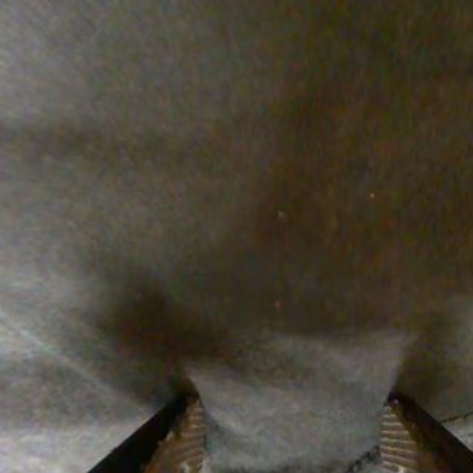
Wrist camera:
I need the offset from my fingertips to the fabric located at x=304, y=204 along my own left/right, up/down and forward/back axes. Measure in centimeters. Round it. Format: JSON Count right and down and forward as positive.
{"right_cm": 0, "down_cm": -5, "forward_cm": 0}

